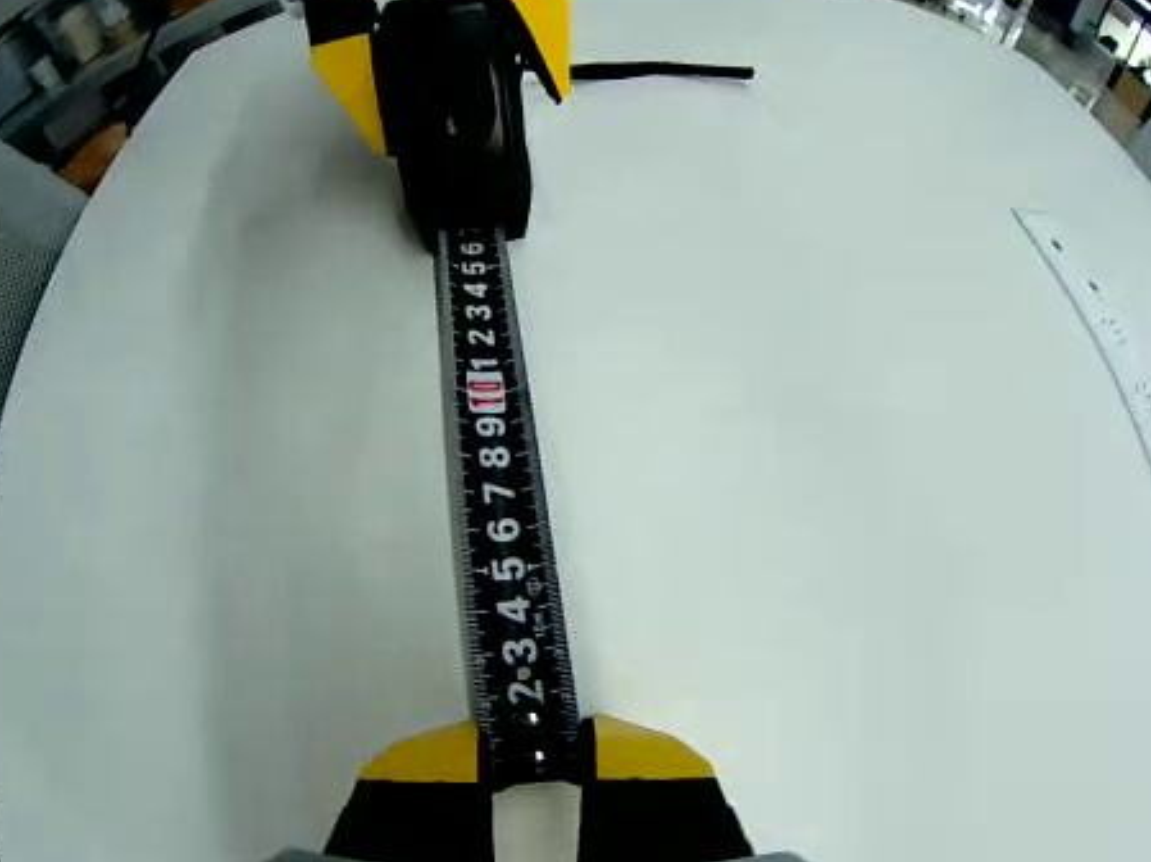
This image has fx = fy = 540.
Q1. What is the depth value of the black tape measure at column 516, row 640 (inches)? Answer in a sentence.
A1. The black tape measure at column 516, row 640 appears at a camera distance of 4.8in.

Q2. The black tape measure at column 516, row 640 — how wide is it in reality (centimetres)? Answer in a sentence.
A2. From the image, the width of the black tape measure at column 516, row 640 is estimated at 2.2cm.

